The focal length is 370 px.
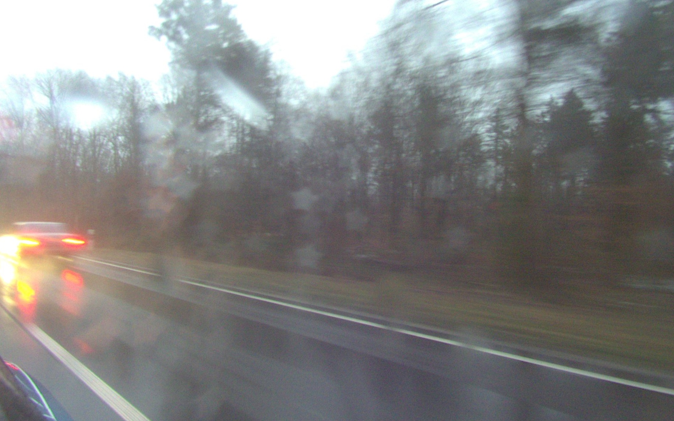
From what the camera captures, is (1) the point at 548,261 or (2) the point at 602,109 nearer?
(2) the point at 602,109

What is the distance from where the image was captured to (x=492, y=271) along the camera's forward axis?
10294 millimetres

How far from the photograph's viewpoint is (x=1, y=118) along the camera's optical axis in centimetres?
5996

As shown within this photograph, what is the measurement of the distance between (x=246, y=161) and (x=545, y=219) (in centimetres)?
1589

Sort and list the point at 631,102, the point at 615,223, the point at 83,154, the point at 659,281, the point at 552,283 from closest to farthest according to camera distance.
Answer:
the point at 631,102 < the point at 552,283 < the point at 615,223 < the point at 659,281 < the point at 83,154

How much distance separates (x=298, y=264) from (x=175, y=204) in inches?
1056

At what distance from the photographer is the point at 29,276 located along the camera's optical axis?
10027 mm

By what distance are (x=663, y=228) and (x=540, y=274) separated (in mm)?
6524

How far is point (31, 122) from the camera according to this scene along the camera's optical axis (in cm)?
6272

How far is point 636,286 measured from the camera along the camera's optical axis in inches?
552

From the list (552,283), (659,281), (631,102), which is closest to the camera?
(631,102)

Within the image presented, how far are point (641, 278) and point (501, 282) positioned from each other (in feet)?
32.2

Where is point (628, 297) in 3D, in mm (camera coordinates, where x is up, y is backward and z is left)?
(-2614, -11512, -8976)

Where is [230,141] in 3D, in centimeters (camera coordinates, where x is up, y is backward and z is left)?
(534, -2902, 844)

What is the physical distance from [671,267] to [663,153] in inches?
302

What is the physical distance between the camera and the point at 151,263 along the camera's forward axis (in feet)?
44.3

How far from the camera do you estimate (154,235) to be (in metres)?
25.4

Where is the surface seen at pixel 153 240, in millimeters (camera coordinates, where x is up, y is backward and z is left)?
(-1901, -23527, 11864)

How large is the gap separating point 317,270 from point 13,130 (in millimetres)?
72505

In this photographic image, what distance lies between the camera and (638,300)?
11.1 metres

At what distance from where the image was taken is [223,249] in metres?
17.3

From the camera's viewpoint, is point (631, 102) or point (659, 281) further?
point (659, 281)

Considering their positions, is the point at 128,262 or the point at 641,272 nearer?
the point at 128,262
